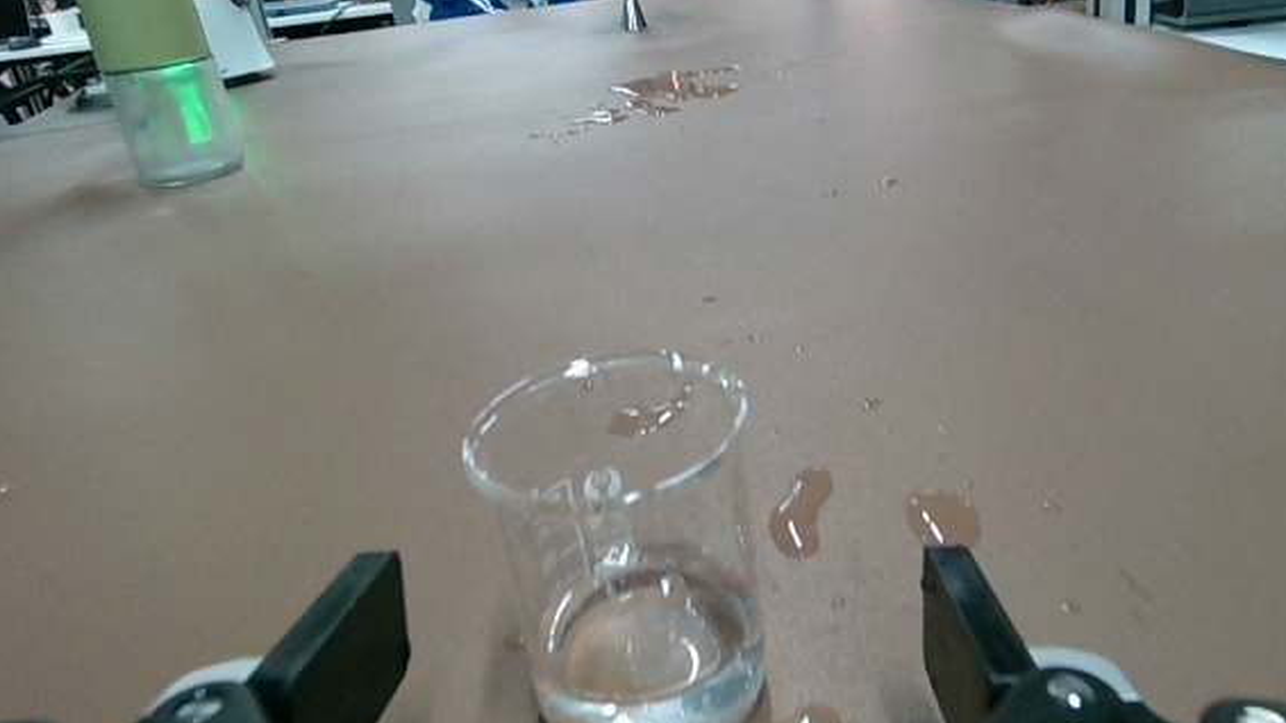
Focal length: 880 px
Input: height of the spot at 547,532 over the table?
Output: 1.6 centimeters
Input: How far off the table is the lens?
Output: 14.3 centimeters
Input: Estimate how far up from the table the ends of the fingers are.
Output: 3.2 centimeters
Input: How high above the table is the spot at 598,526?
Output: 1.7 centimeters
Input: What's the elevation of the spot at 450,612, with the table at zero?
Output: 0.0 centimeters
